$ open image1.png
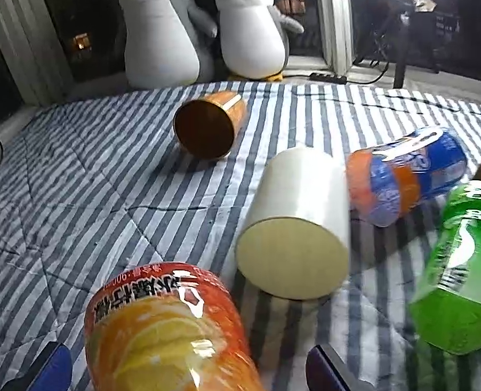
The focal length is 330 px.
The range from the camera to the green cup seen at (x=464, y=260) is 6.6 inches.
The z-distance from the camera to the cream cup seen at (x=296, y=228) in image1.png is 7.5 inches.
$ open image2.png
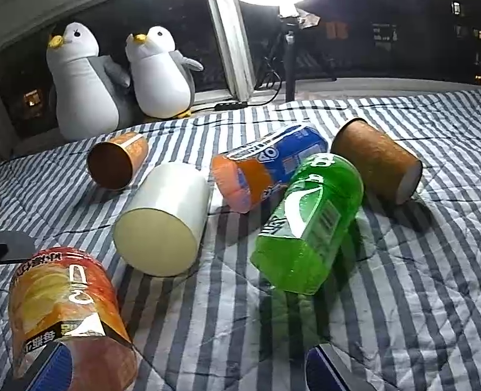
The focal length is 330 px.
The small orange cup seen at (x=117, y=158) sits 17.2 inches from the camera.
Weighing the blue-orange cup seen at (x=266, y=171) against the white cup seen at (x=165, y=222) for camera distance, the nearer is the white cup.
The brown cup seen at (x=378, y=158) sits 12.3 inches from the camera.
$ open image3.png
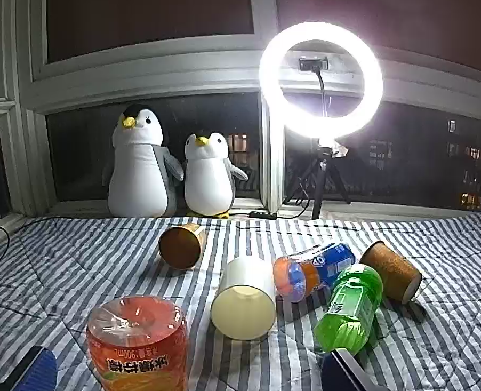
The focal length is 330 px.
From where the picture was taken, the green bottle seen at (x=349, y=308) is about 13.1 inches away.
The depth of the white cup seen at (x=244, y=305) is 14.0 inches.
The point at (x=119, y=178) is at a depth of 31.0 inches.
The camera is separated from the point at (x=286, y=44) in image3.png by 25.4 inches.
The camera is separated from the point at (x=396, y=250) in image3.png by 24.3 inches.
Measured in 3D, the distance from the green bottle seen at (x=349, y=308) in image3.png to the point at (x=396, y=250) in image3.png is 13.7 inches.
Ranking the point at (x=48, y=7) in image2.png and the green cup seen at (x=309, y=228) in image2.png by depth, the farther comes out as the point at (x=48, y=7) in image2.png.
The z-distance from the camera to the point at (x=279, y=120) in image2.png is 22.3 inches.
